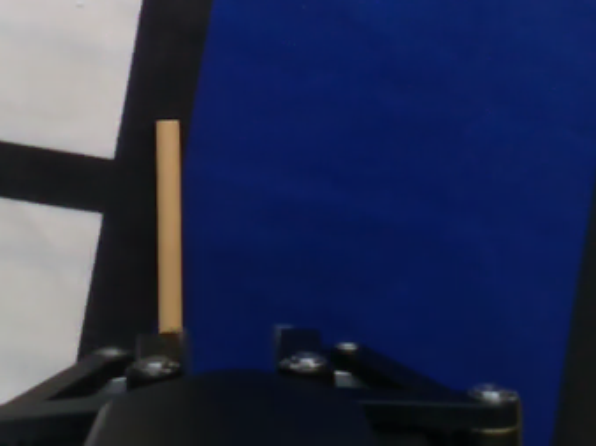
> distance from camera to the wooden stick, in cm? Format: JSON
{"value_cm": 29.8}
